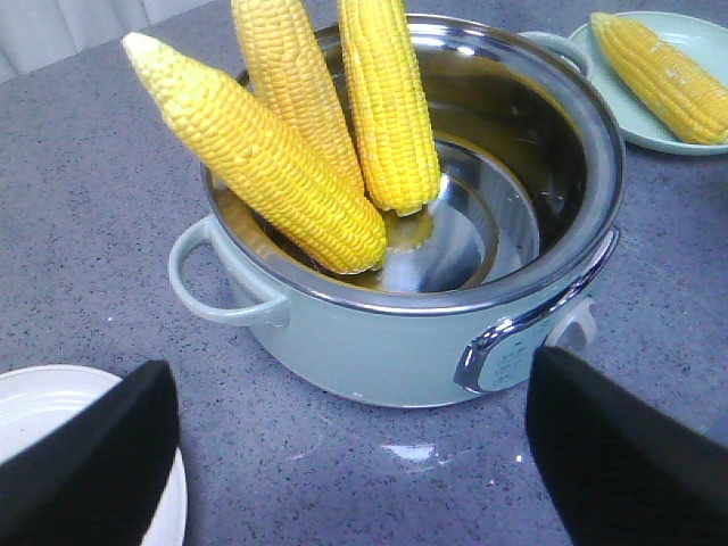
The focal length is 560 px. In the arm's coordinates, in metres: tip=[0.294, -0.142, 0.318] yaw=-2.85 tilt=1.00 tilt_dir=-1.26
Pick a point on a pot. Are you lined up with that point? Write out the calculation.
Pot: at (377, 353)
Spot straight below the gripper: below the image
Gap right in the image ≈ 0.013 m
Gap up in the image ≈ 0.078 m
Image right, in the arm's axes = (cos(yaw), sin(yaw)) = (cos(-2.85), sin(-2.85)) = (-0.958, -0.287)
Image up, in the arm's axes = (-sin(yaw), cos(yaw)) = (0.287, -0.958)
Move = gap right × image right + gap up × image up = 0.013 × (-0.958, -0.287) + 0.078 × (0.287, -0.958) = (0.010, -0.078) m
Goal = tip + move = (0.294, -0.142) + (0.010, -0.078) = (0.304, -0.220) m
Length of the move = √(0.010² + (-0.078)²) = 0.079 m
Lined up (within 0.02 m)? 0.079 ≥ 0.02, so no
